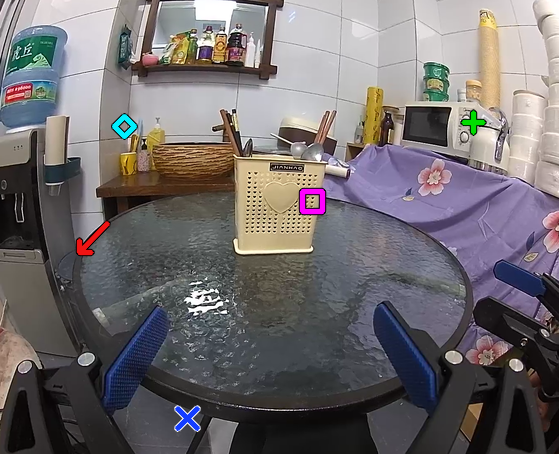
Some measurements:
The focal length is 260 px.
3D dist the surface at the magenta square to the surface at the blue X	0.835 m
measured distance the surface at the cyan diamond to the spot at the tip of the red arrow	1.004 m
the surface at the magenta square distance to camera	0.410 m
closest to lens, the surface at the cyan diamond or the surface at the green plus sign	The surface at the green plus sign
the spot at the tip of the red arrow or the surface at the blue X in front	The spot at the tip of the red arrow
